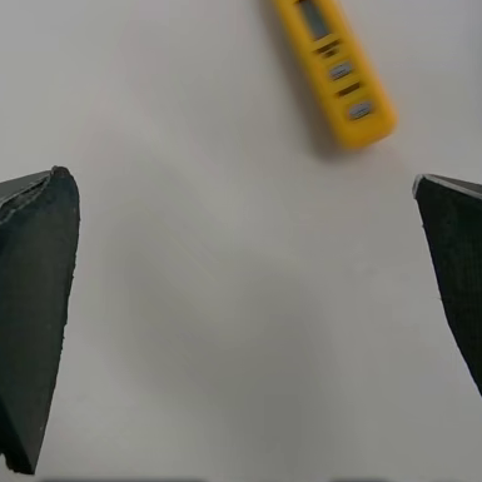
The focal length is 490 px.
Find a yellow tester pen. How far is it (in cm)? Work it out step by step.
Pixel: (348, 89)
Endpoints: (290, 38), (341, 12)
Size in the image = sqrt((341 - 290)^2 + (38 - 12)^2) = 57 px
Physical size: about 1.9 cm
Distance from the camera = focal length * physical size / size in the image = 490 * 1.9 / 57 = 16.3 cm
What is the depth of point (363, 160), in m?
0.151
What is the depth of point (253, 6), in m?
0.178
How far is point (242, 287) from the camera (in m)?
0.134
